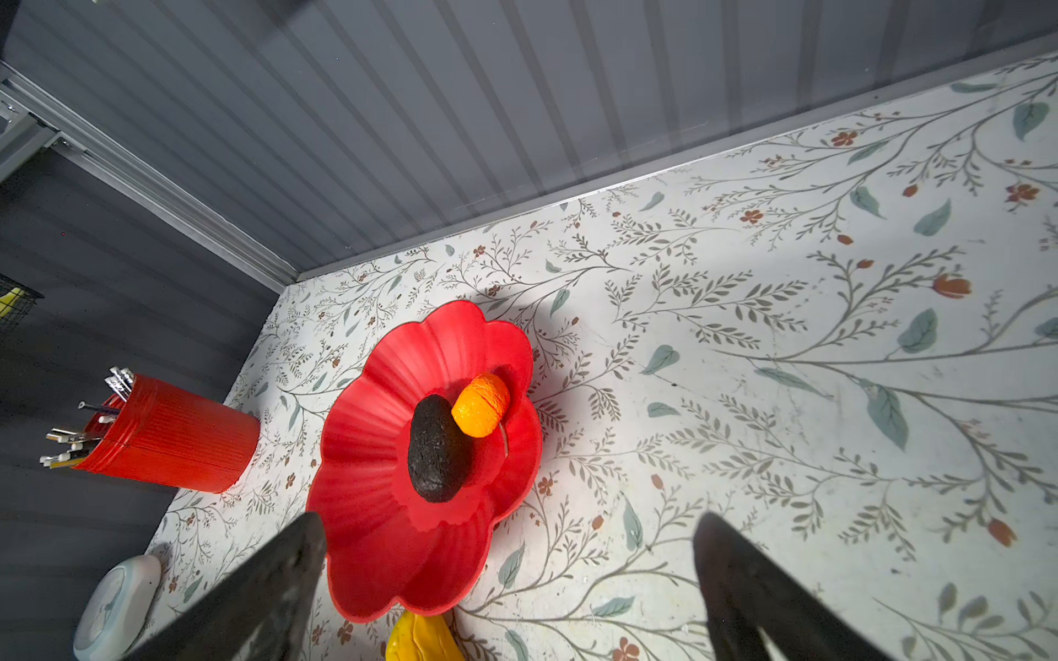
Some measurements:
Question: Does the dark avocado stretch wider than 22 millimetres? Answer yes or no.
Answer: Yes.

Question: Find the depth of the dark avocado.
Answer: Roughly 303 millimetres.

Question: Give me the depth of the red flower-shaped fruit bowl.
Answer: Roughly 318 millimetres.

